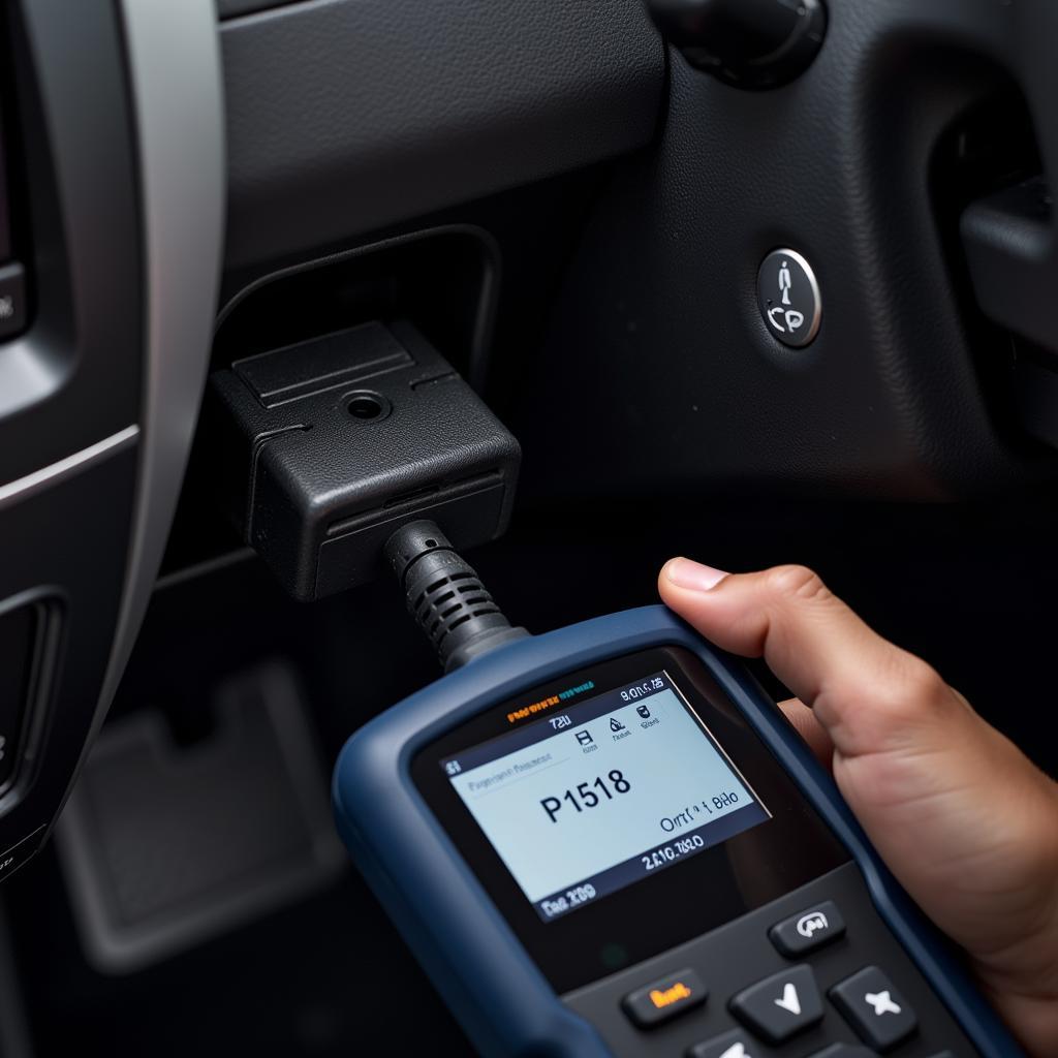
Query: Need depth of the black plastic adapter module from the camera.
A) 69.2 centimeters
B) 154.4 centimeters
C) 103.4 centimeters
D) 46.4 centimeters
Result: D
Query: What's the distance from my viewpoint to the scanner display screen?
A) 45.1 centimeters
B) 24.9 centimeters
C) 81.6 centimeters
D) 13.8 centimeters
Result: A
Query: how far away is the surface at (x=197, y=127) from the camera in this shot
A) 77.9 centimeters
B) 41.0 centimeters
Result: B
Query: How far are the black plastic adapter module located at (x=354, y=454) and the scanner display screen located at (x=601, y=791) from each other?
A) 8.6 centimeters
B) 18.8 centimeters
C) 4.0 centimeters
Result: A
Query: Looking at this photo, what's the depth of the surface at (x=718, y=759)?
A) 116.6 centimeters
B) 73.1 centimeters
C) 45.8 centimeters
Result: C
